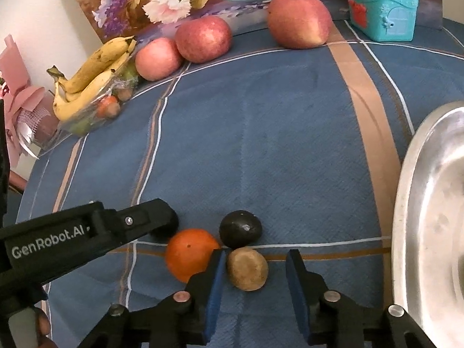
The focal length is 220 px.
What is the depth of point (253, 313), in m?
0.12
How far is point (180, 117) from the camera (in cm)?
20.5
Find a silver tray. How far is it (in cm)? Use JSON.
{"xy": [429, 175], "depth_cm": 10.8}
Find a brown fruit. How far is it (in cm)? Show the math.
Position in the image: (248, 268)
Edge pixels: (243, 247), (252, 291)
Size in pixels = √((252 − 243)² + (291 − 247)²) = 45 px
Actual size ≈ 2.5 cm
Depth = focal length × actual size ÷ size in pixels = 220 × 2.5 ÷ 45 = 12.2 cm
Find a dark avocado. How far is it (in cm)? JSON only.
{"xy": [239, 229], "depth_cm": 12.5}
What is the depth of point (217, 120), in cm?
18.7
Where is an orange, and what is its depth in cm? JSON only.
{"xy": [188, 258], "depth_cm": 12.0}
